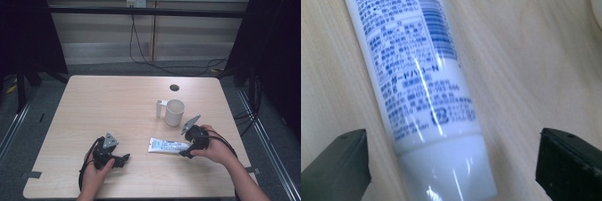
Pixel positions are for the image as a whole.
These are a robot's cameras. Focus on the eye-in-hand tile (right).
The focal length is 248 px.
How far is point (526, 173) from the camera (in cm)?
13.1
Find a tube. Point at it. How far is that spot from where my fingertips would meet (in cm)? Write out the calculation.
Where the fingertips would meet: at (449, 147), depth ≈ 11.2 cm
Tube: at (423, 99), depth ≈ 9.9 cm
Forward = object depth - fingertip depth = 9.9 - 11.2 = -1.3 cm
Right of the fingertips ≈ -1.2 cm
Down from the fingertips ≈ -2.0 cm
Straight-line distance = √(forward² + right² + down²) = √((-1.3)² + (-1.2)² + (-2.0)²) = 2.7 cm
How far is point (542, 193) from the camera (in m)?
0.130
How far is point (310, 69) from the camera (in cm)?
13.5
